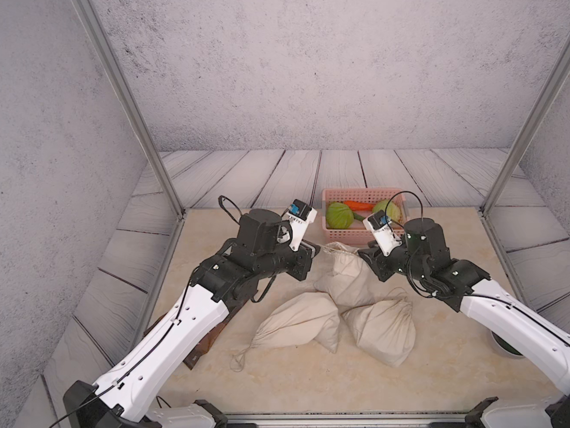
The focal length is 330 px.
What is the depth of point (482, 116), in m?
0.990
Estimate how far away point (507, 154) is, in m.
1.086
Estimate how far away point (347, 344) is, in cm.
89.3
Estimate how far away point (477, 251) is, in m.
1.114
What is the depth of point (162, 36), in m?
0.828
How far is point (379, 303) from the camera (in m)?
0.867
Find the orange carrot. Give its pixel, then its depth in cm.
(353, 204), 123.1 cm
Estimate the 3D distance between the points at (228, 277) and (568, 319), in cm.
92.6
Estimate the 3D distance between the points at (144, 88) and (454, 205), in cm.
112.7
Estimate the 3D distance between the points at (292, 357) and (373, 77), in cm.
80.1
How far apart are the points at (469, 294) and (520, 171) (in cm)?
76.0
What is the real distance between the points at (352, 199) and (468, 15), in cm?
64.1
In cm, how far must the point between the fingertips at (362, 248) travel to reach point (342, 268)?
6.9
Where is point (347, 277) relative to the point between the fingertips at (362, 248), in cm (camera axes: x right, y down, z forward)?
-3.6, 7.2, 1.2
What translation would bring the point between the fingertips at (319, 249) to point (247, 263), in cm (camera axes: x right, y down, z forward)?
-12.2, 1.4, -18.4
